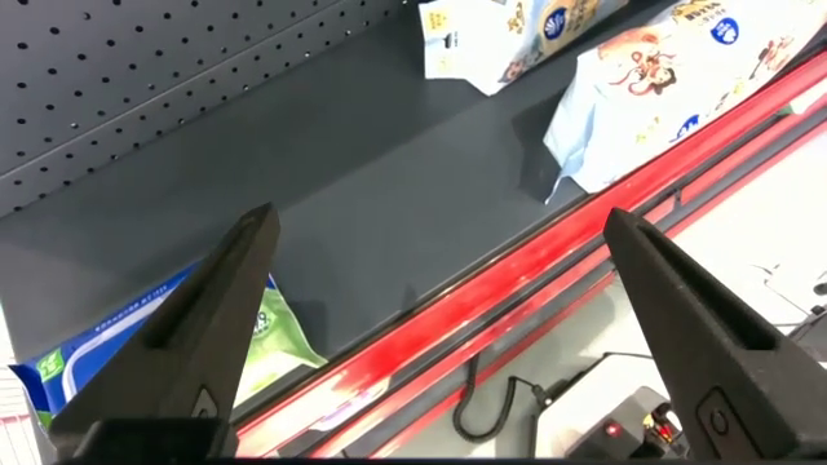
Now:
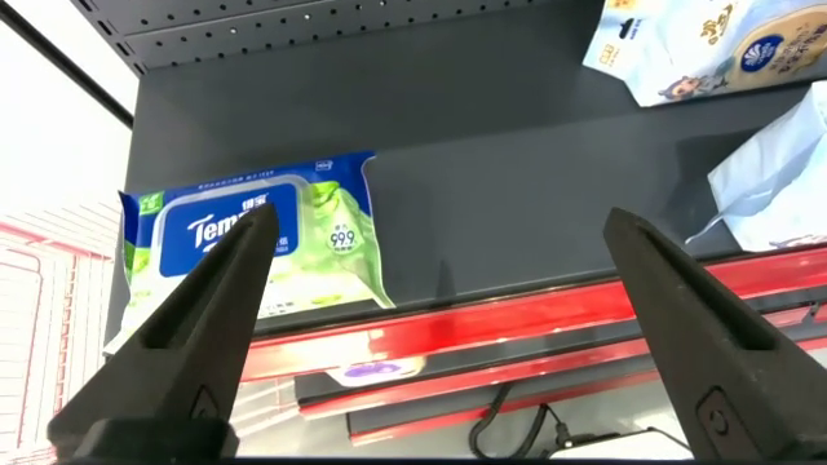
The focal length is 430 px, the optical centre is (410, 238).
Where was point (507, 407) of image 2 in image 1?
[480, 378]
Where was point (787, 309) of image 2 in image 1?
[659, 204]
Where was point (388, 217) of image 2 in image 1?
[292, 280]
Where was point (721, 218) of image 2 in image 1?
[565, 173]
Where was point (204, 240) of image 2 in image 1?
hidden
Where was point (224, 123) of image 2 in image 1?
[97, 250]
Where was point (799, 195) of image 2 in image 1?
[602, 144]
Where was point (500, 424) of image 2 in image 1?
[477, 398]
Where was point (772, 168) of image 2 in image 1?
[579, 127]
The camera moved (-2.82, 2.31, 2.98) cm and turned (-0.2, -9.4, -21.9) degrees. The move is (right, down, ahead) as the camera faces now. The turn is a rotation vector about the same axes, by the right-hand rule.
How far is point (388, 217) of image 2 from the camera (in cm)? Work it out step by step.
In image 1: (292, 280)
Lens distortion: small
With the camera's turn undone = (292, 280) rotated by (0.2, 9.4, 21.9) degrees = (357, 245)
Disparity in x = 357 - 388 = -31 px
Pixels from centre = 357 - 410 = -53 px
Depth = (focal length * move right - pixels from centre * move ahead) / disparity = (430 * (-2.82) - (-53) * 2.98) / (-31) = (-1212.6 - (-157.94)) / (-31) = -1054.66 / (-31) = 34.0 cm
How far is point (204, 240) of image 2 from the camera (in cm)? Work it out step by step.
In image 1: hidden, so can't triangulate
Estimated depth ≈ 28.6 cm
